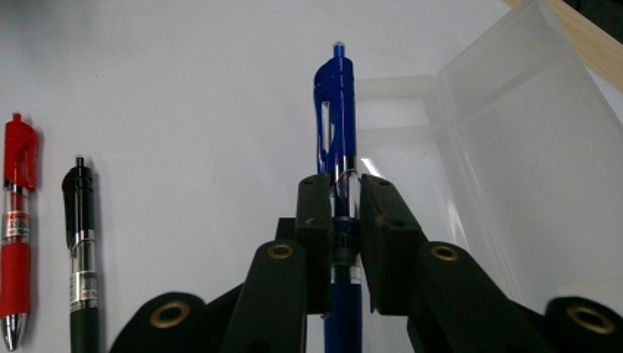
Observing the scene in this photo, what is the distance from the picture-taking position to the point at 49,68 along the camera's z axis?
241 millimetres

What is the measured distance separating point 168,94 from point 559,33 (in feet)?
0.78

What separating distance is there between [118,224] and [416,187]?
0.615 ft

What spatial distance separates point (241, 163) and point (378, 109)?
0.349 ft

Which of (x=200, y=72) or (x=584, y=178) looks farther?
(x=200, y=72)

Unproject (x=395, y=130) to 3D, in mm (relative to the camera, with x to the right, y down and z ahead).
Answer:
(61, -33, 228)

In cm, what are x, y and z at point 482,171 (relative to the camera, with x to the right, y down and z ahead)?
(10.6, -0.3, 19.6)

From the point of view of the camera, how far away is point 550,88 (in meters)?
0.15

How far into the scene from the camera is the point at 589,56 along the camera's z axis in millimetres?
271

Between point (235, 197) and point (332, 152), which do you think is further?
point (235, 197)

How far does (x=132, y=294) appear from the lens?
175 millimetres

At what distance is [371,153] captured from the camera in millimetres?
219

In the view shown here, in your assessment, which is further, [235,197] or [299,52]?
[299,52]

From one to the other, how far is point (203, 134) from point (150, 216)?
0.211 feet

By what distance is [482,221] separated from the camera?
198 mm

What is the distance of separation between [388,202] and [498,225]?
0.14 meters

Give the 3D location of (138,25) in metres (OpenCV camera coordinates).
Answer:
(-0.143, -0.125, 0.264)

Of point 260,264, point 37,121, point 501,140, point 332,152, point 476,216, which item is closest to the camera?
point 260,264

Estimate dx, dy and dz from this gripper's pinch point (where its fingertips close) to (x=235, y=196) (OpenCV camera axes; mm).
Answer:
(-56, 6, 90)

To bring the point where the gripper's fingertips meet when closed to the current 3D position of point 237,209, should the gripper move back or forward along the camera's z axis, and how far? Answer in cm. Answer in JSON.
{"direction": "forward", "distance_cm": 8.6}

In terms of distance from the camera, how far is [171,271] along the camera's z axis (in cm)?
18.1

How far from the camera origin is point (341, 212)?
0.09 m

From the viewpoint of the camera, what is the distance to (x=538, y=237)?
16.3cm

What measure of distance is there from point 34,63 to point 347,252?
0.29 metres

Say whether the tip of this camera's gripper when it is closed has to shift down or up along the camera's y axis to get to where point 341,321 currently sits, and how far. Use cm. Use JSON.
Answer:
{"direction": "down", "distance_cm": 3.1}

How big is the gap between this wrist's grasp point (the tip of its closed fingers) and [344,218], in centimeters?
2.2

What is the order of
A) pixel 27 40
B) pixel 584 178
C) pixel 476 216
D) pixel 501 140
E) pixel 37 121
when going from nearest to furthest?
pixel 584 178, pixel 501 140, pixel 476 216, pixel 37 121, pixel 27 40
